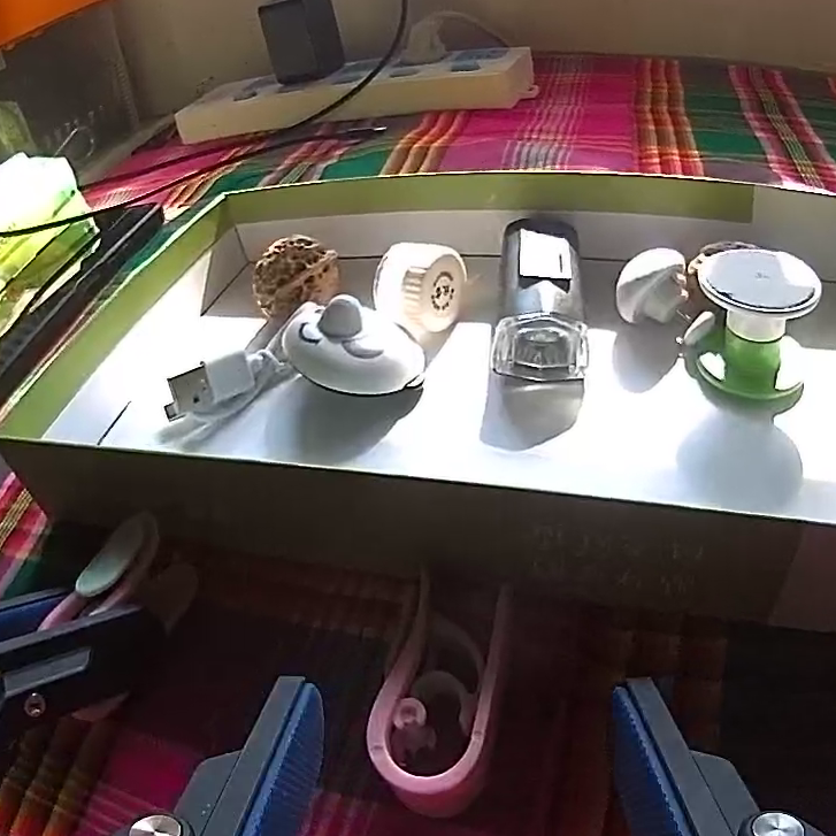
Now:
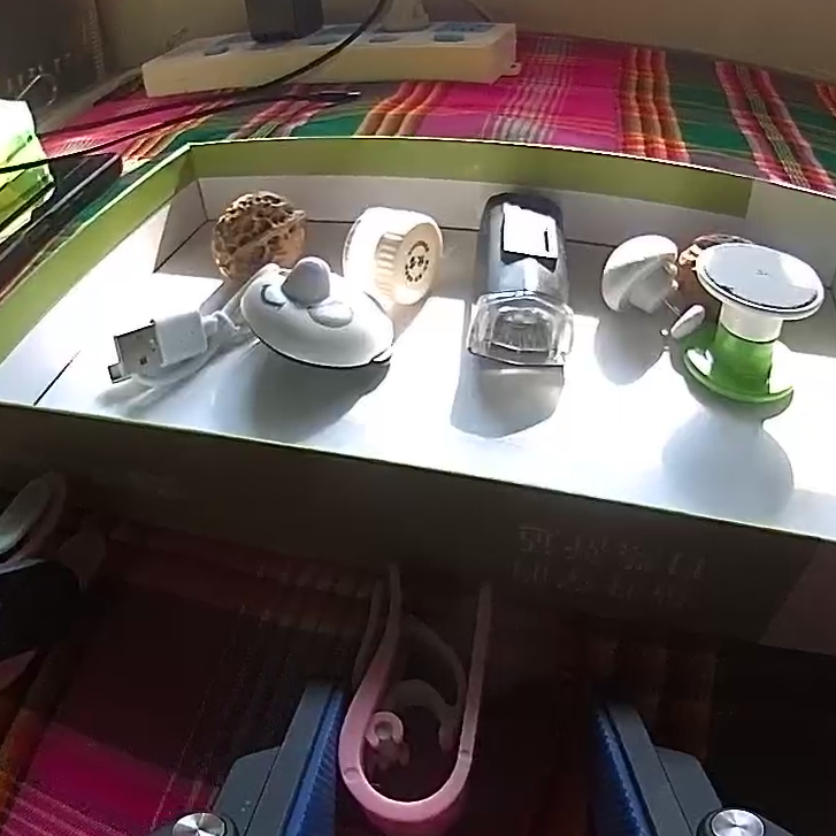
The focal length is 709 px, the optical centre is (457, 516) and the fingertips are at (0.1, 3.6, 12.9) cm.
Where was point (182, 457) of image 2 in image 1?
[236, 484]
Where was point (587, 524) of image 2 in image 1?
[601, 523]
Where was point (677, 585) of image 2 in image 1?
[681, 573]
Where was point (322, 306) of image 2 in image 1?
[356, 339]
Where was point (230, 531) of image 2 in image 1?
[284, 549]
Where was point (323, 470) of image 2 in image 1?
[365, 490]
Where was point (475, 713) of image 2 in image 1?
[489, 697]
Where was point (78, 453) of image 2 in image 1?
[141, 486]
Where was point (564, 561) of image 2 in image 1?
[576, 557]
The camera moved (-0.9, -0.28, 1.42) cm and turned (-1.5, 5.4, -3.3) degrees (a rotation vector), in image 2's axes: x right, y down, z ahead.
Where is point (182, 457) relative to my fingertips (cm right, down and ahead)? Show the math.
Match in image 1: (236, 484)
Lens distortion: too large to triangulate
Depth by eye ≈ 13.0 cm
Right of the camera ≈ -5.3 cm
Down from the camera ≈ -1.1 cm
From the fingertips = (right, down, depth) - fingertips = (-5.3, -1.1, 13.0) - (0.1, 3.6, 12.9) = (-5.4, -4.7, 0.1) cm
Would the fingertips close on that exact spot? no
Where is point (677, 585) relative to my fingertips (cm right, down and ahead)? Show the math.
Match in image 1: (681, 573)
Lens distortion: small
With the camera's turn undone = (681, 573) rotated by (1.5, -5.4, 3.3) degrees = (606, 564)
Parallax in x = 606 - 677 = -71 px
Pixels from centre = 606 - 457 = 149 px
Depth = (focal length × move right - pixels from centre × move ahead) / parallax = (709 × (-0.9) - 149 × 1.42) / (-71) = (-638.1 - 211.58) / (-71) = -849.68 / (-71) = 12.0 cm
Right of the camera ≈ 3.9 cm
Down from the camera ≈ 1.2 cm
From the fingertips = (right, down, depth) - fingertips = (3.9, 1.2, 12.0) - (0.1, 3.6, 12.9) = (3.8, -2.4, -0.9) cm
Would the fingertips close on that exact spot? no
